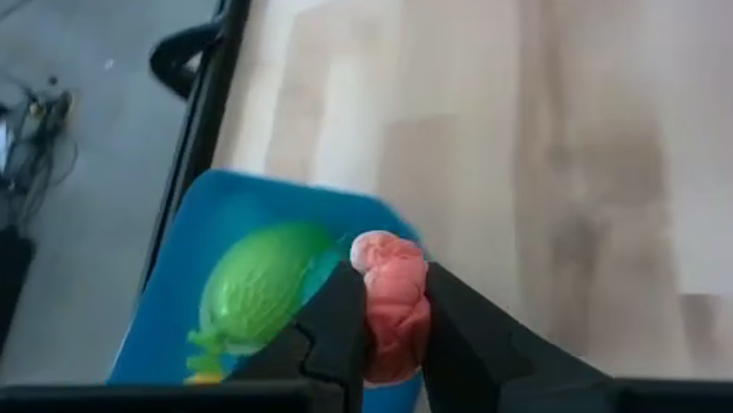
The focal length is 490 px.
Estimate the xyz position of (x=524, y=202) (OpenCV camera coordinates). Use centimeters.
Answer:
(7.1, -0.2, 22.1)

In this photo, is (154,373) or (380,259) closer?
(380,259)

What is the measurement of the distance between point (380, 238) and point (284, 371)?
5.2 centimetres

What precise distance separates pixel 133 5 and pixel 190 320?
9.490 ft

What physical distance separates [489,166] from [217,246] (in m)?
0.142

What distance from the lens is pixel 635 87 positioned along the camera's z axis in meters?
0.214

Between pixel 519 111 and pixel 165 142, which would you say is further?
pixel 165 142

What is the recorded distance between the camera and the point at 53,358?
5.879 feet

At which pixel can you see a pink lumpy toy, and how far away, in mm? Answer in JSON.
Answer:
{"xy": [392, 307], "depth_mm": 92}

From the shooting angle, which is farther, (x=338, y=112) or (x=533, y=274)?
(x=338, y=112)

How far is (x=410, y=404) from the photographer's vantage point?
20.2cm

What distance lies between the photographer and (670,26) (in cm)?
21.5

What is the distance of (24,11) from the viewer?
3.559m

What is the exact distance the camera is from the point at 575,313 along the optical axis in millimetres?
195

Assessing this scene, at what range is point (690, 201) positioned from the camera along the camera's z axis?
0.188 metres

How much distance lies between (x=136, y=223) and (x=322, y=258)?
72.81 inches

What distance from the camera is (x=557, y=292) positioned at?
0.201 metres

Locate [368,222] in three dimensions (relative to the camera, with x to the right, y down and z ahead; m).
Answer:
(0.001, 0.006, 0.201)
